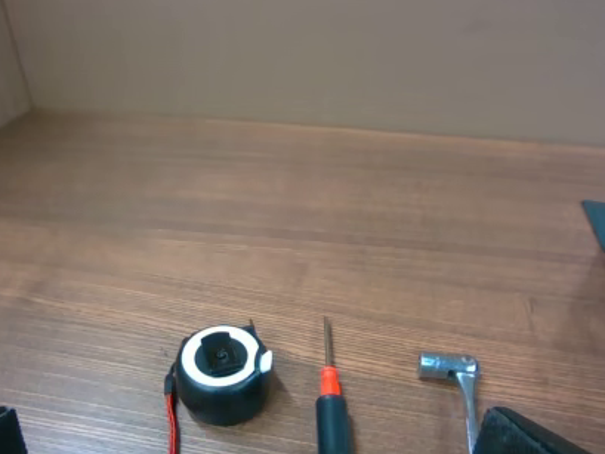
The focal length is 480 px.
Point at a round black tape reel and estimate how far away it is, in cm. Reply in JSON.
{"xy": [225, 360], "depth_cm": 27.3}
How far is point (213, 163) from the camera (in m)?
0.539
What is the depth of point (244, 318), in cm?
34.3
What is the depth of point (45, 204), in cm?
48.2
